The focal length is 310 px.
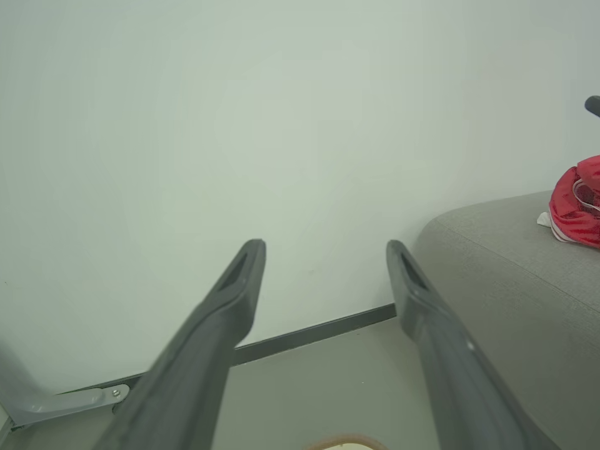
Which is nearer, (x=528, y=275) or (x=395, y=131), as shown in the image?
(x=528, y=275)

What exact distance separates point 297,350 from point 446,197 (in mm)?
559

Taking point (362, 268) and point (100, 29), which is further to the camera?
point (362, 268)

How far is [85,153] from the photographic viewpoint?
52.4cm

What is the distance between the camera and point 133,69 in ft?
1.65

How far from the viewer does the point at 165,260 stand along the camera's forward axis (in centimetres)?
62.4

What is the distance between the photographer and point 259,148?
59.9 centimetres

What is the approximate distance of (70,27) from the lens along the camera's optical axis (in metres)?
0.46

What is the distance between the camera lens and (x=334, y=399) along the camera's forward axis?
0.64 metres

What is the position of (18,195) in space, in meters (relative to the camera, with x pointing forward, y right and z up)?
(0.517, -0.463, 0.049)

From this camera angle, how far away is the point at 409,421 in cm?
57.9

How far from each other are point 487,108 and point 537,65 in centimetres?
17.1

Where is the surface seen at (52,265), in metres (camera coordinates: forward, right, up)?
(0.567, -0.450, -0.075)

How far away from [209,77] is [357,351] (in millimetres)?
690

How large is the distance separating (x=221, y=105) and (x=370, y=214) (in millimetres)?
395

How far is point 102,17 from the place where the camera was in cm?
46.7

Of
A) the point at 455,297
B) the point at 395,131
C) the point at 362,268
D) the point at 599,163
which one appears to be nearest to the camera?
the point at 599,163

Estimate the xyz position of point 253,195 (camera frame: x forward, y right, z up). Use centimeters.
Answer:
(62.9, -9.2, 5.8)

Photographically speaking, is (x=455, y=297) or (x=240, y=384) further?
(x=240, y=384)

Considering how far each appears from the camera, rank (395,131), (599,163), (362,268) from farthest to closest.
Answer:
(362,268)
(395,131)
(599,163)

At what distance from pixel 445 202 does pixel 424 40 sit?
15.04 inches

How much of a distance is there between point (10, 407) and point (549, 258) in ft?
3.33

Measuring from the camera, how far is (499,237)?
0.55 m
